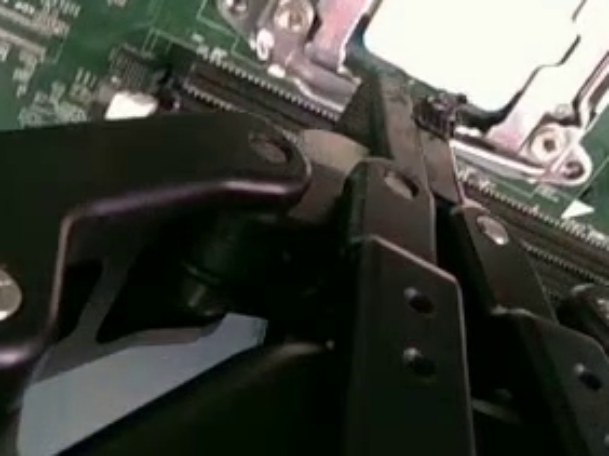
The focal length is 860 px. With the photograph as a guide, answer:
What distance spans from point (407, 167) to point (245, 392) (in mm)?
58

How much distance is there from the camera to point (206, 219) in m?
0.103

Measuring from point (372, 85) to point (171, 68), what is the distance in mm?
63

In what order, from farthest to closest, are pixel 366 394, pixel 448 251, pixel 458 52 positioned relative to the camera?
1. pixel 458 52
2. pixel 448 251
3. pixel 366 394

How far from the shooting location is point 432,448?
0.240ft

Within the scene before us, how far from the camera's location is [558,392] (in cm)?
8.9

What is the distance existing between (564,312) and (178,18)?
122 mm

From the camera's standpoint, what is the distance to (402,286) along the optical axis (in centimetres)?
9.4

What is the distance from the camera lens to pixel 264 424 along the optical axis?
7.9 centimetres

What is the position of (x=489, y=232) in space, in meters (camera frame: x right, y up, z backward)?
(0.027, -0.001, -0.123)

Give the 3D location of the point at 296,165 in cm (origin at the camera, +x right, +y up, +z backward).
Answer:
(-0.1, 0.8, -11.1)

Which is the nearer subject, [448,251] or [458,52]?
[448,251]

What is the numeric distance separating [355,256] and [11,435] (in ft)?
0.135

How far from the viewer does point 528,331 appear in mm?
99

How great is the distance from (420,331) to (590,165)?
144 mm

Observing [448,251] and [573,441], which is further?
[448,251]

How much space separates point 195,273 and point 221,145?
0.053 ft

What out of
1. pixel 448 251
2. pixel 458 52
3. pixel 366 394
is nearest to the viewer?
pixel 366 394

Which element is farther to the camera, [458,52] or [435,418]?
[458,52]

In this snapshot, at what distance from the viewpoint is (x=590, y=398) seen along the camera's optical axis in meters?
0.090

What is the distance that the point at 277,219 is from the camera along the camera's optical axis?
0.108 metres

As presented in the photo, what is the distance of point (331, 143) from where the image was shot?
0.133 m

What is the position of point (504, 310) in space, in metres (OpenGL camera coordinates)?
(0.024, -0.010, -0.104)
